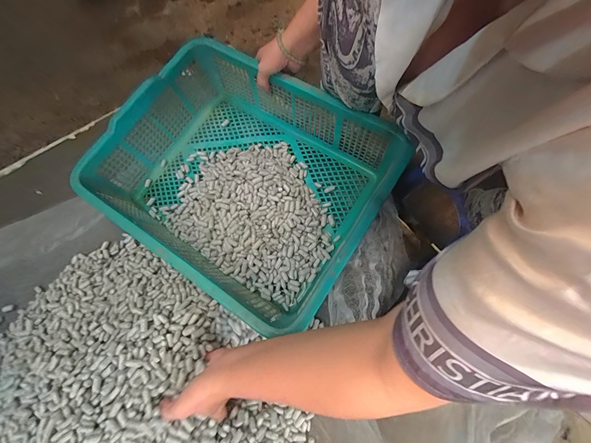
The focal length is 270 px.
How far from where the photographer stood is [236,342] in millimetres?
453

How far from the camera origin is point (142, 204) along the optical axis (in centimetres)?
57.7

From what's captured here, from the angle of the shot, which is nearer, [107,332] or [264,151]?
[107,332]

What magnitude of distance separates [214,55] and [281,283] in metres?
0.460

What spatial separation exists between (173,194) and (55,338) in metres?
0.309

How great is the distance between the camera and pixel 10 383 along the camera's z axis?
0.407m

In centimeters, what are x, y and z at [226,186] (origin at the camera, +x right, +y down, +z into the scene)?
(-13.4, -6.8, 52.8)

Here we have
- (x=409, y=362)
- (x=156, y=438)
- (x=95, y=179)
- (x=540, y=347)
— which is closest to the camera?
(x=540, y=347)

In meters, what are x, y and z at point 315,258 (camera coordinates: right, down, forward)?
(0.037, 0.068, 0.503)

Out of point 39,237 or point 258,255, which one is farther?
point 39,237

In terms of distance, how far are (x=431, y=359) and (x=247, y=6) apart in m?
1.342

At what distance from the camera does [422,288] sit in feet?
0.592

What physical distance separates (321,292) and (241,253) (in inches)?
7.17

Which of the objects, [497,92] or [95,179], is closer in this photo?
[497,92]

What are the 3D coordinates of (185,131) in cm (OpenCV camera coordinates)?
(-24.7, -20.4, 61.4)

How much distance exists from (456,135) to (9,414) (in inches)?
25.52

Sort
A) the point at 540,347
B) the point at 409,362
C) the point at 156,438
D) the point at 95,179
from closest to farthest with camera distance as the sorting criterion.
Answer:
the point at 540,347 → the point at 409,362 → the point at 156,438 → the point at 95,179

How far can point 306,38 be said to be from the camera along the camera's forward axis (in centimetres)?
43.7

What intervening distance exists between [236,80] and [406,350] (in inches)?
22.75

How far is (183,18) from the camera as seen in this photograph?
1.035 m

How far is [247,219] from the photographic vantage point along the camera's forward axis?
1.663ft

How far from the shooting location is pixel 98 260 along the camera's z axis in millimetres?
531

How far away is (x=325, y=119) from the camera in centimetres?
51.0
